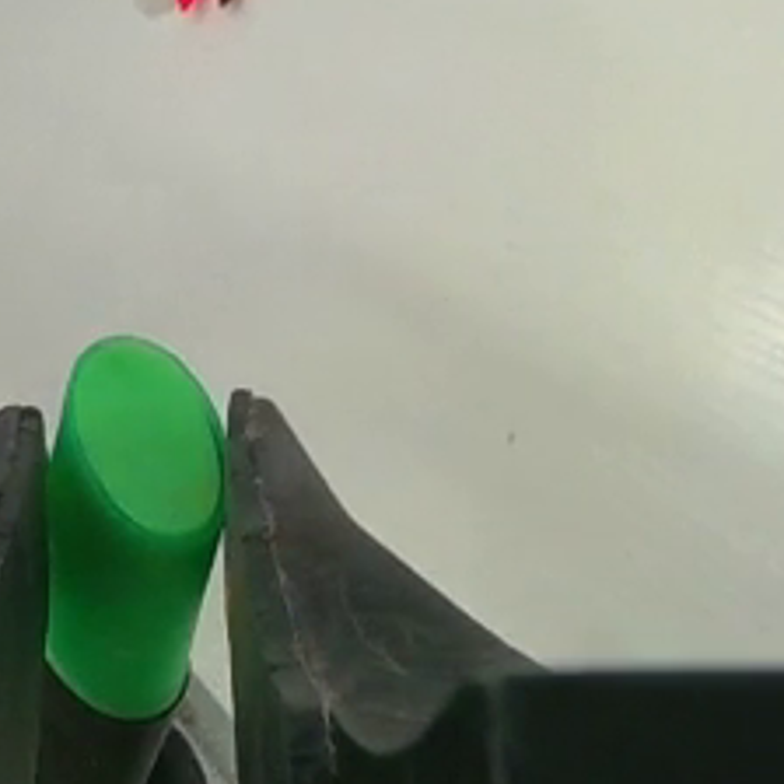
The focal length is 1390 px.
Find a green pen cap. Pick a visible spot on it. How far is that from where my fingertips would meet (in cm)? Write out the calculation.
Where the fingertips would meet: pixel (147, 430), depth: about 14.9 cm
Green pen cap: pixel (138, 432), depth: about 14.0 cm
Ahead = object depth - fingertip depth = 14.0 - 14.9 = -0.9 cm
Right of the fingertips: about -0.1 cm
Down from the fingertips: about -0.1 cm
Straight-line distance = sqrt(ahead^2 + right^2 + down^2) = sqrt((-0.9)^2 + (-0.1)^2 + (-0.1)^2) = 0.9 cm
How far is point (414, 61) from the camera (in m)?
0.497
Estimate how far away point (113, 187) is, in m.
0.610
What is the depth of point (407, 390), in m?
0.449
